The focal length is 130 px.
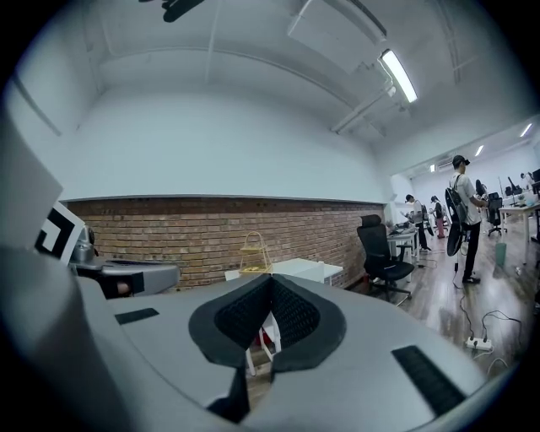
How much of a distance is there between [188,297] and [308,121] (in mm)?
2408

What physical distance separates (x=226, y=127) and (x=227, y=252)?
1.296m

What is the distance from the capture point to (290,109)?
65.96 inches

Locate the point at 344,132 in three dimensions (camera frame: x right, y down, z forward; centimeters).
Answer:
(155.3, -169.1, 222.6)

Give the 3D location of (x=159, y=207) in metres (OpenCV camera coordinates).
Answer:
(-1.008, -0.044, 0.946)

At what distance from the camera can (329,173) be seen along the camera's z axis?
171.0cm

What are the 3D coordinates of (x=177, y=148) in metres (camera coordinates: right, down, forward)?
(-0.873, -0.598, 0.965)

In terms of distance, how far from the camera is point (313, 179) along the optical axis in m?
1.551

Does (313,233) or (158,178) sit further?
(313,233)

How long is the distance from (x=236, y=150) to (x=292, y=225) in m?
1.010

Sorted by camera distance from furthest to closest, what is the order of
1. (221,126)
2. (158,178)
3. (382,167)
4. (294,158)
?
(382,167), (294,158), (221,126), (158,178)

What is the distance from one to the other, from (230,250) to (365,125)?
349.7 cm

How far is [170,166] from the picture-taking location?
0.922 meters

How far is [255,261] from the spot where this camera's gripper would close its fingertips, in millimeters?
1188

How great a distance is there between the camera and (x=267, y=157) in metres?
1.331

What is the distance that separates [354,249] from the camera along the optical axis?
6.068ft

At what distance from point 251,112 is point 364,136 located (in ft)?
9.259

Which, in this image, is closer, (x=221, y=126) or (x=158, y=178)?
(x=158, y=178)

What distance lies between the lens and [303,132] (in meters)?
1.663

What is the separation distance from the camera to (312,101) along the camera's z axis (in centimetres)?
174.7

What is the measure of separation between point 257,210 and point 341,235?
4.326 ft

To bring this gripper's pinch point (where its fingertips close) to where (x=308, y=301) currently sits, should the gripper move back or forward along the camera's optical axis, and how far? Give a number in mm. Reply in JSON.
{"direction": "back", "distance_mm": 42}

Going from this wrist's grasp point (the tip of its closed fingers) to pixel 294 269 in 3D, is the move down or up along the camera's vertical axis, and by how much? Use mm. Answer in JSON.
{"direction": "down", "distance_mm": 417}

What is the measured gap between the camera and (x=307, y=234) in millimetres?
1509

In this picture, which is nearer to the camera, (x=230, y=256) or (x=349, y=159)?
(x=230, y=256)

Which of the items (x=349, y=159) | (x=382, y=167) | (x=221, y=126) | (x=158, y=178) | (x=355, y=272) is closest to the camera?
(x=158, y=178)

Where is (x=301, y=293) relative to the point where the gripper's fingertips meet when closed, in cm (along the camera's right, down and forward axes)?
(2.7, -0.1, -3.2)
